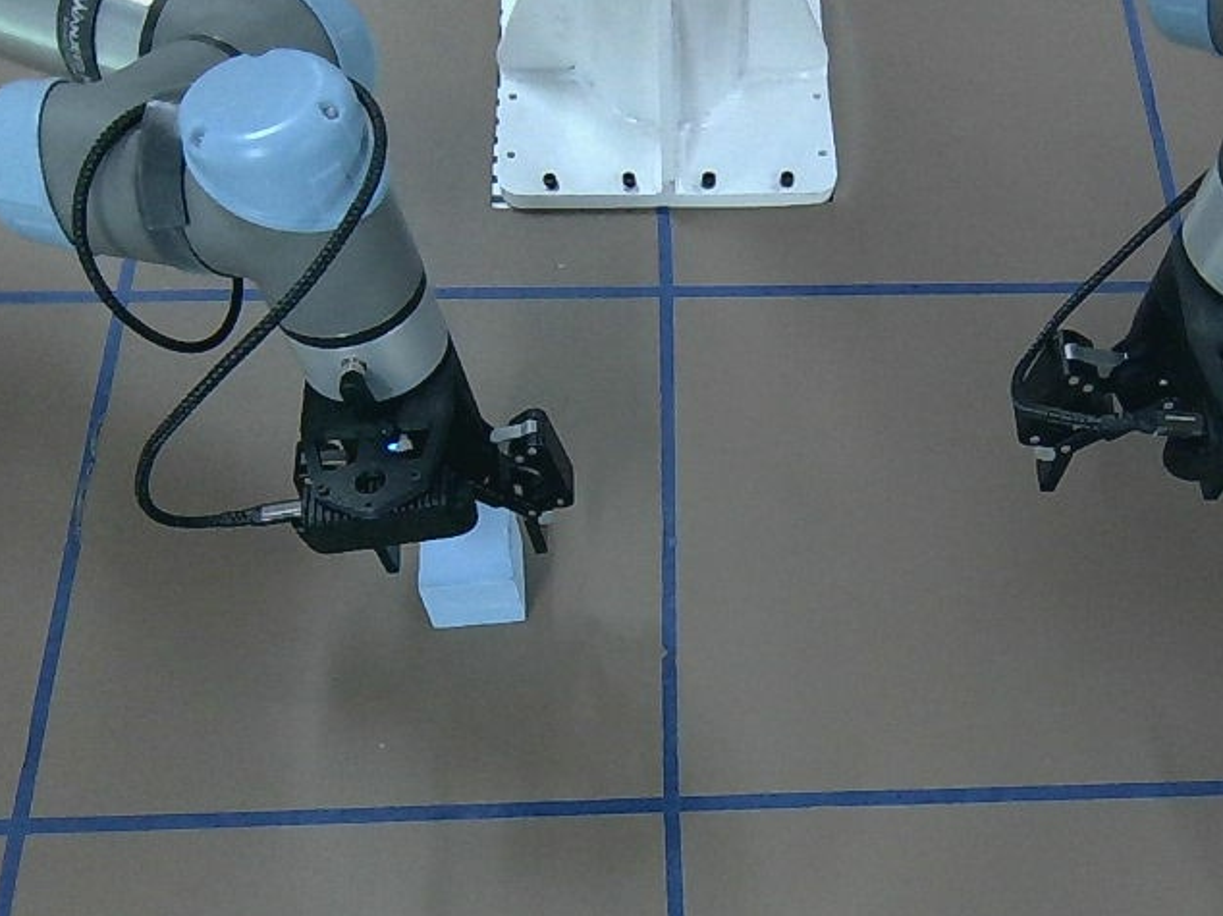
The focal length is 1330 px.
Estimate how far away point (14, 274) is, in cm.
97.5
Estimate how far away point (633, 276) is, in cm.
100.7
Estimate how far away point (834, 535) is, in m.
0.92
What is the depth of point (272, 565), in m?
0.89
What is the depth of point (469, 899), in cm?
80.7
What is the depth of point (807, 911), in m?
0.81
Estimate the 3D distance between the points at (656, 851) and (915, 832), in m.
0.16
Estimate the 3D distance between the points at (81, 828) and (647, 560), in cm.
38.7
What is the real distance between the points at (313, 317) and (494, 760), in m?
0.33
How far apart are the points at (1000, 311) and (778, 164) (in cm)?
20.7
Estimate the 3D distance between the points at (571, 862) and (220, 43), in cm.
48.2
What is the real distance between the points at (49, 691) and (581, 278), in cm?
46.6
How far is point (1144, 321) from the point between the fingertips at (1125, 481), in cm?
13.3
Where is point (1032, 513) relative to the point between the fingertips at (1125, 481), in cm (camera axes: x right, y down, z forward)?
-0.8, -0.2, 21.0
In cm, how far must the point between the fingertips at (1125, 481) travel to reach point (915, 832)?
25.6
